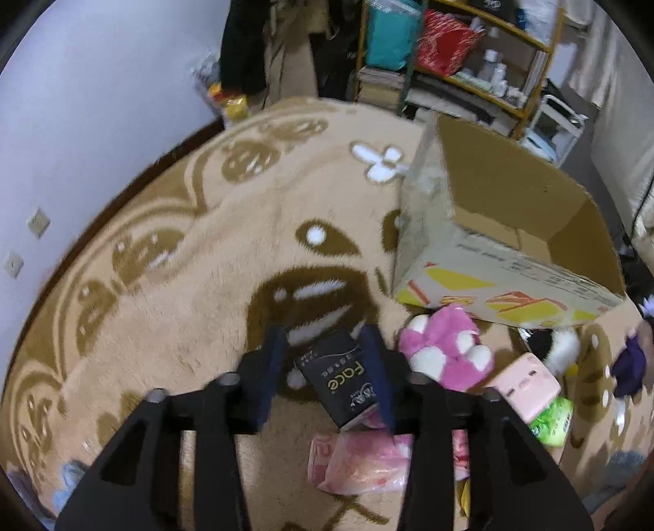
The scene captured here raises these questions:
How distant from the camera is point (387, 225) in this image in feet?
0.812

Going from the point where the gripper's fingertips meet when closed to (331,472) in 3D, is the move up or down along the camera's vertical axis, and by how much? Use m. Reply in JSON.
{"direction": "down", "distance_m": 0.105}

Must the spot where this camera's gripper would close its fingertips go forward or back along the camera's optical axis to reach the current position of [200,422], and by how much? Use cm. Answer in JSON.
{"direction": "back", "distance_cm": 7.8}

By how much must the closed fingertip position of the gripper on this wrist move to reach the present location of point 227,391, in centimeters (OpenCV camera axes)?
(-3.0, 0.4, -6.3)

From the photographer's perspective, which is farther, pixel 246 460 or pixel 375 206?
pixel 375 206

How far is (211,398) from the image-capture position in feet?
0.207

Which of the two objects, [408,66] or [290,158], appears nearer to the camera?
[290,158]

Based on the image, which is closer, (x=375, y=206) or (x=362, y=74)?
(x=375, y=206)

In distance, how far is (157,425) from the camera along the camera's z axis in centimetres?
4.8

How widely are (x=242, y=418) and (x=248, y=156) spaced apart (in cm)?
34.1

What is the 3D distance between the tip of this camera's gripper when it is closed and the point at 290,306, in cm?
7.9

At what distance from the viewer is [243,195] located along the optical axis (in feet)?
0.845

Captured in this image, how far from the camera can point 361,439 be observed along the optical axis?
145mm

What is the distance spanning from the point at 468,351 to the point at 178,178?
392 mm

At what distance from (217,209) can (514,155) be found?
318 mm

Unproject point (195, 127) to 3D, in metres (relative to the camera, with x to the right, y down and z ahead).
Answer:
(-0.590, -0.642, 0.924)

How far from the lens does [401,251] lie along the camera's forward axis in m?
0.212

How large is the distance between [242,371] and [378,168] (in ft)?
0.927

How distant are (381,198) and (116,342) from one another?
1.035ft

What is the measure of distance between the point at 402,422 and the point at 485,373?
0.379ft

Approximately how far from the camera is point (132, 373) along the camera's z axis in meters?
0.164

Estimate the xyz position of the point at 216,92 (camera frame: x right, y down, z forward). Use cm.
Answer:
(-42.8, -70.0, 76.9)

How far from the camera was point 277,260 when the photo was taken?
224 mm

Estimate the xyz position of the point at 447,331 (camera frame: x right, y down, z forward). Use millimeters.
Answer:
(91, 48, 164)

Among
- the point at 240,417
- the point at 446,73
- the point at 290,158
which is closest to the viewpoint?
the point at 240,417

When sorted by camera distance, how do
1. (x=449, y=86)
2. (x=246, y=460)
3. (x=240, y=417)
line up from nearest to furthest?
(x=240, y=417) → (x=246, y=460) → (x=449, y=86)

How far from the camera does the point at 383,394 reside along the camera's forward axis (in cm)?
7.7
